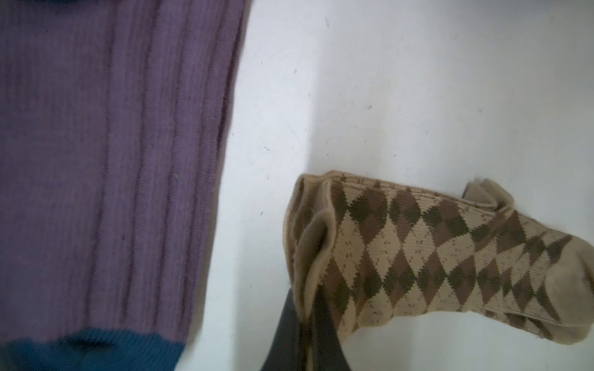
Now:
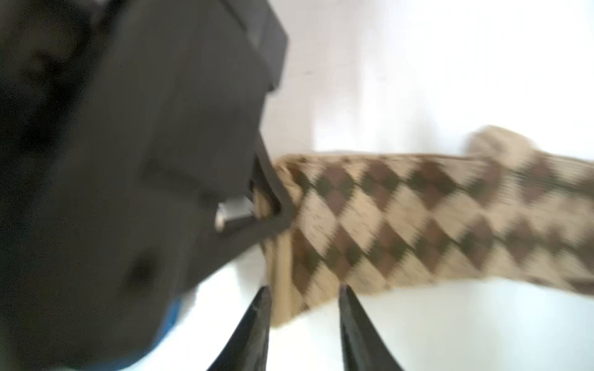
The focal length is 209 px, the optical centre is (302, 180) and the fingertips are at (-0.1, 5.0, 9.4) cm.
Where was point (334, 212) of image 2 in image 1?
[364, 239]
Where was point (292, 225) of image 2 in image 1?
[327, 254]
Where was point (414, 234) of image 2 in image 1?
[421, 266]
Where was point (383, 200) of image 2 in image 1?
[404, 231]
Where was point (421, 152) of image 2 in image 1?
[438, 190]
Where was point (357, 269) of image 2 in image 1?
[374, 299]
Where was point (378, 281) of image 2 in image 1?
[387, 311]
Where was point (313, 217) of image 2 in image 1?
[346, 243]
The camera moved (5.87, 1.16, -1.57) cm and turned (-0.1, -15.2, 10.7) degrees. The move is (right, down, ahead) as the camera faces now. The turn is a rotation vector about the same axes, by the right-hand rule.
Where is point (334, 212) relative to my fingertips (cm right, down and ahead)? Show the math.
Match in image 1: (364, 239)
Lens distortion: small
With the camera's turn undone = (364, 239) rotated by (0.1, 15.2, -10.7) degrees = (443, 227)
Disparity in x = 443 - 334 = 109 px
Pixels from centre = 443 - 302 = 141 px
Depth = (focal length * move right - pixels from centre * move ahead) / disparity = (209 * 5.87 - 141 * (-1.57)) / 109 = (1226.83 - (-221.37)) / 109 = 1448.2 / 109 = 13.3 cm
Right of the camera = (x - centre x) * depth / focal length = (334 - 302) * 13.3 / 209 = 2.0 cm
Down from the camera = (y - centre y) * depth / focal length = (212 - 180) * 13.3 / 209 = 2.0 cm
Offset = (right, down, depth) - fingertips = (2.0, 2.0, 13.3) - (-0.1, 5.0, 9.4) = (2.1, -3.0, 3.9) cm
Between the fingers? no
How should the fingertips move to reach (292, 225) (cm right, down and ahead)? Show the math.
Match in image 1: (327, 254)
Lens distortion: small
With the camera's turn undone = (327, 254) rotated by (0.1, 15.2, -10.7) degrees = (401, 248)
Disparity in x = 401 - 292 = 109 px
Pixels from centre = 401 - 302 = 99 px
Depth = (focal length * move right - pixels from centre * move ahead) / disparity = (209 * 5.87 - 99 * (-1.57)) / 109 = (1226.83 - (-155.43)) / 109 = 1382.26 / 109 = 12.7 cm
Right of the camera = (x - centre x) * depth / focal length = (292 - 302) * 12.7 / 209 = -0.6 cm
Down from the camera = (y - centre y) * depth / focal length = (225 - 180) * 12.7 / 209 = 2.7 cm
Offset = (right, down, depth) - fingertips = (-0.6, 2.7, 12.7) - (-0.1, 5.0, 9.4) = (-0.5, -2.3, 3.3) cm
Between the fingers? no
